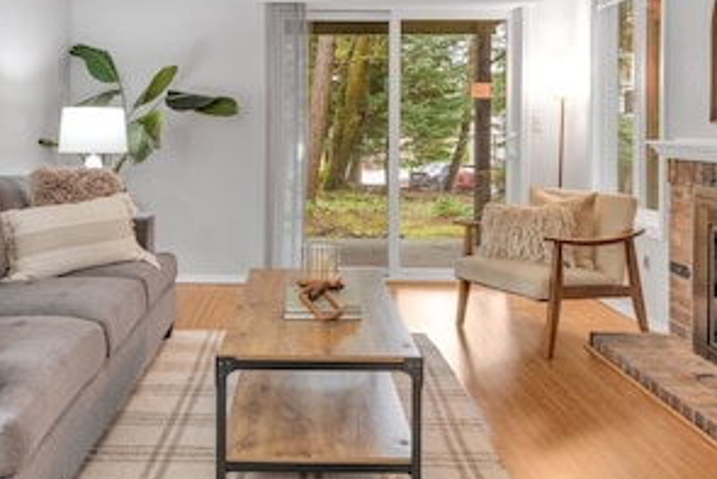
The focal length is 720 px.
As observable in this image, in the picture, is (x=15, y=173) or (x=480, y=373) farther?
(x=15, y=173)

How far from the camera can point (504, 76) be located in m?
5.33

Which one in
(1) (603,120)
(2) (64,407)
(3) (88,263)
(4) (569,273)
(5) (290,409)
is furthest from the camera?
(1) (603,120)

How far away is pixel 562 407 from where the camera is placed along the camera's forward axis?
10.5ft

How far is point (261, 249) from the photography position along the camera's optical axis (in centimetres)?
524

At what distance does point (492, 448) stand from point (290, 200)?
2.83m

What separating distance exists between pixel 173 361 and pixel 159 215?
6.30 ft

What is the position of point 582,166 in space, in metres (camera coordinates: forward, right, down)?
(5.20, 1.55, -0.54)

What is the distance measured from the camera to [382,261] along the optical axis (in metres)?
5.54

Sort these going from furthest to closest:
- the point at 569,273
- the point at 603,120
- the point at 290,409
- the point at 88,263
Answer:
the point at 603,120, the point at 569,273, the point at 88,263, the point at 290,409

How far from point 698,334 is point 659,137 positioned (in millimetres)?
1134

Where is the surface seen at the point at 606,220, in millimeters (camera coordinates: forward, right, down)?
(4086, 1335, -132)

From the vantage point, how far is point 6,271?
302cm

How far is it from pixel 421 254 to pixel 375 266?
367mm

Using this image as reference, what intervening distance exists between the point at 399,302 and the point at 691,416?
2.07 meters

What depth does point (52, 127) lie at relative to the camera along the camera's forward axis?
4.79 metres

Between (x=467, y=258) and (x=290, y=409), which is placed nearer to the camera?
(x=290, y=409)

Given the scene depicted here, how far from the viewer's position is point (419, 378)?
7.13 ft

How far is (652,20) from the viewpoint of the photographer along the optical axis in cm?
422

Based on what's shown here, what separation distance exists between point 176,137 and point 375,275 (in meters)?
2.49

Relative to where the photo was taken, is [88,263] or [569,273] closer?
[88,263]

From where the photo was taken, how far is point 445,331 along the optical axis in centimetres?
419

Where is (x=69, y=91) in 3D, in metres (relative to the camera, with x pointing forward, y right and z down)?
(4.96, -2.11, -1.08)
